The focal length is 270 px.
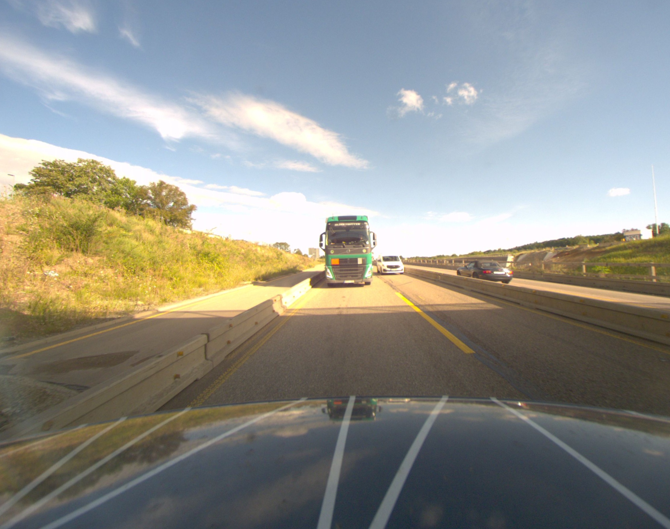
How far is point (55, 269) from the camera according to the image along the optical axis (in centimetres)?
1179

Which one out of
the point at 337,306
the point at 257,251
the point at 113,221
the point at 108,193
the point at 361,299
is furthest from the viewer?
the point at 108,193

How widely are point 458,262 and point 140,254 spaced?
99.5 feet

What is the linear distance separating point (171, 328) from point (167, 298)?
17.4 feet

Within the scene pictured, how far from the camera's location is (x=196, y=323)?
7.76 m

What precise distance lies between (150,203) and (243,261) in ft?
137

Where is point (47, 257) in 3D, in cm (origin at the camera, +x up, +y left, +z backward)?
(28, 1117, -1154)

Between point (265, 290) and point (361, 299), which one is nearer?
point (361, 299)

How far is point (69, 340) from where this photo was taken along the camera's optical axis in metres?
6.28

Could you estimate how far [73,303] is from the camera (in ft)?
34.5

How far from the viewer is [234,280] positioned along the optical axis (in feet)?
54.5

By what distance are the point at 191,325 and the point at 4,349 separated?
3085 millimetres

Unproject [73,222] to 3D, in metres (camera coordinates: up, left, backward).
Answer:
(1.90, 11.54, -13.02)

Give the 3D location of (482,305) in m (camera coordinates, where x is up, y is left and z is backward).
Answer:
(-1.28, -4.68, -8.35)

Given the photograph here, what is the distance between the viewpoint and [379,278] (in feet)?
64.7

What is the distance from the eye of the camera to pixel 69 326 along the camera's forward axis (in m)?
6.70

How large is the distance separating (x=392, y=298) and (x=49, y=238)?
14.8 m

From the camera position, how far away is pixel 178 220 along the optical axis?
56.1m

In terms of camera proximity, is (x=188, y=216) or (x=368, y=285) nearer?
(x=368, y=285)

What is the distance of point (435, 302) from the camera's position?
9.20 m

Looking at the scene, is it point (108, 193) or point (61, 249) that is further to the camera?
point (108, 193)

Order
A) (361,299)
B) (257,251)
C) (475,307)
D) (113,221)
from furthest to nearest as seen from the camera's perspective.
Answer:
(257,251)
(113,221)
(361,299)
(475,307)

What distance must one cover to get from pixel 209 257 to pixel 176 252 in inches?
94.8
